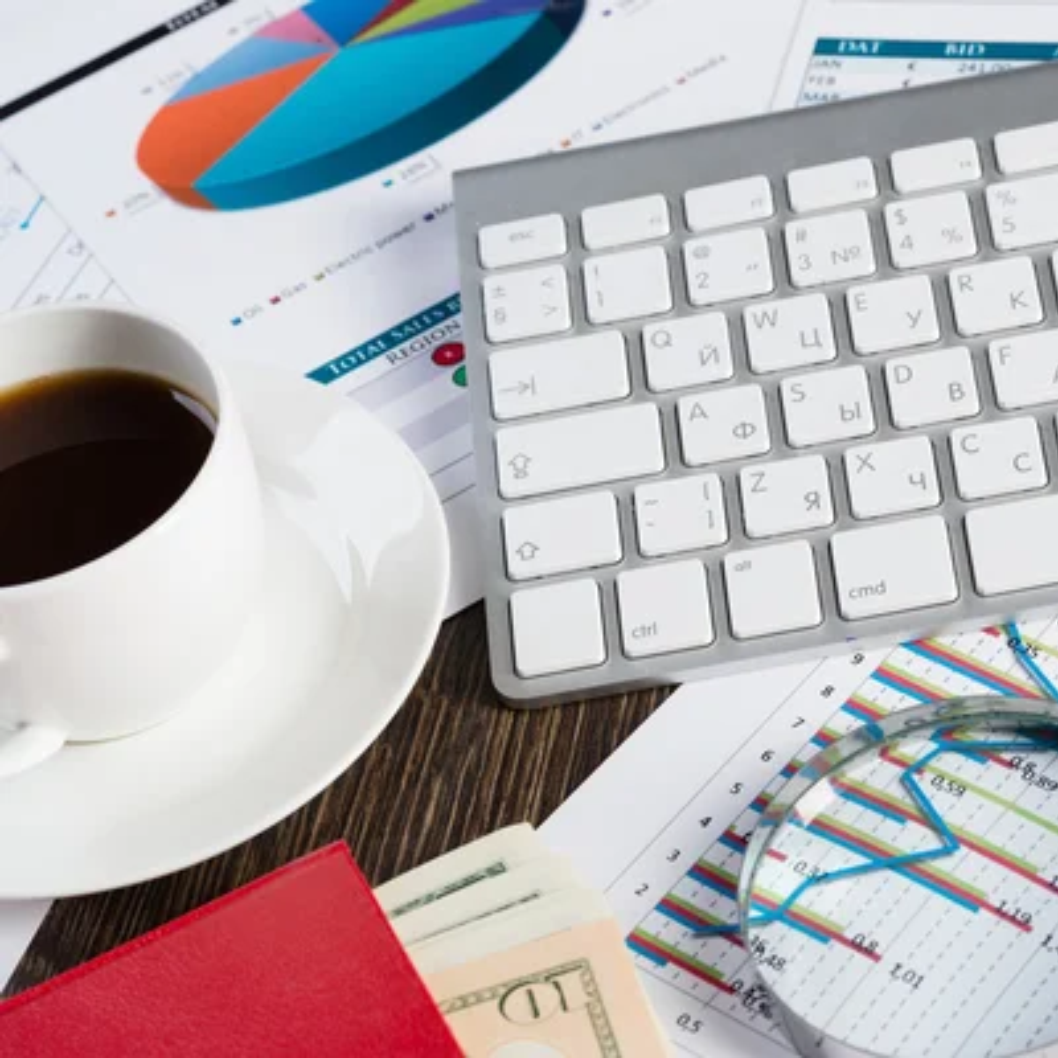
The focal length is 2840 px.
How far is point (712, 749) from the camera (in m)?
0.477
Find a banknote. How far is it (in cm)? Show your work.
Position in the image: (461, 871)
Edge pixels: (382, 905), (538, 837)
Size in pixels = sqrt((538 - 382)^2 + (905 - 837)^2) = 170 px
True size ≈ 2.7 cm
Distance = focal length * true size / size in pixels = 2840 * 2.7 / 170 = 45.1 cm
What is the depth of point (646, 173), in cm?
53.5
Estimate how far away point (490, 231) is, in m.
0.530
